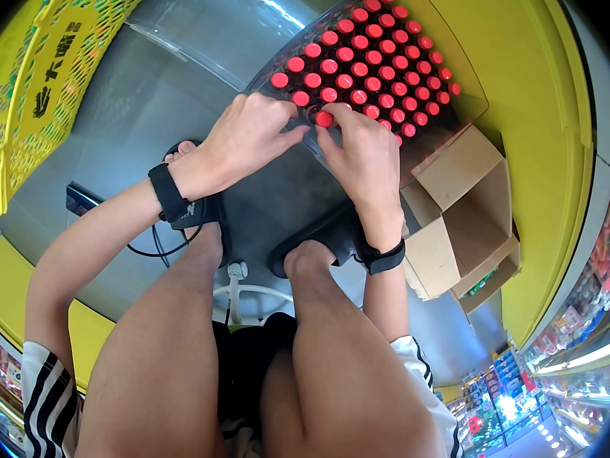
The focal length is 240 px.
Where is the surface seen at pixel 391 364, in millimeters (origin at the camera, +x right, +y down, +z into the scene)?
(77, 117, 171)

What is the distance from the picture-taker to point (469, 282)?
0.445 meters

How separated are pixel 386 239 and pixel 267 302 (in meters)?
0.580

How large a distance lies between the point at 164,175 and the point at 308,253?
0.309 meters

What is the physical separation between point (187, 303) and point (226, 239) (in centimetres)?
27.4

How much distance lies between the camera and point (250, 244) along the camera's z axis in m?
0.539

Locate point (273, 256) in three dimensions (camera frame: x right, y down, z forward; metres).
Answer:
(-0.074, 0.065, 0.542)

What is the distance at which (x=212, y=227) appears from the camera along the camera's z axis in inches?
15.38

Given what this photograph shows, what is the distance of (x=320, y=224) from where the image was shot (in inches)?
19.50

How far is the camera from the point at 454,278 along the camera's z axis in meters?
0.402

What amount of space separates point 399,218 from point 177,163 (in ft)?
0.874

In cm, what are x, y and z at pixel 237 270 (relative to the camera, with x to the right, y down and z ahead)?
(-15.7, 9.7, 52.5)

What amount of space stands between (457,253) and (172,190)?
20.29 inches

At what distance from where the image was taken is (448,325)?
1941mm

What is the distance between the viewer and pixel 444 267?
1.231ft

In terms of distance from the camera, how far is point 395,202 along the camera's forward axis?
0.871ft

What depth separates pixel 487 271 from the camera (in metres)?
0.429
